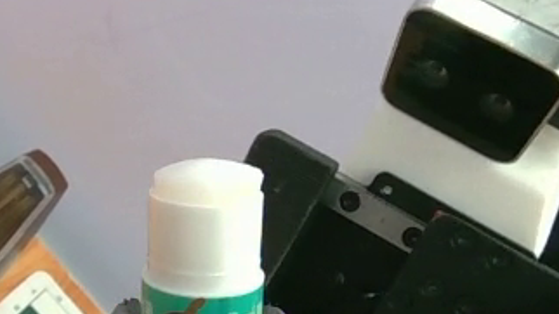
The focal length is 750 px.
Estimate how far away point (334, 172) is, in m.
0.196
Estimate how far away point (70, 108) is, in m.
0.862
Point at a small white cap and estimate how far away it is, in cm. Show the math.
Position in the image: (205, 198)
Opposite edges: (203, 286), (207, 158)
Size in pixels = sqrt((207 - 203)**2 + (286 - 158)**2) = 128 px
Real size ~ 2.0 cm
Distance from the camera = focal length * real size / size in pixels = 750 * 2.0 / 128 = 11.7 cm
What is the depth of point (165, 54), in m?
0.813
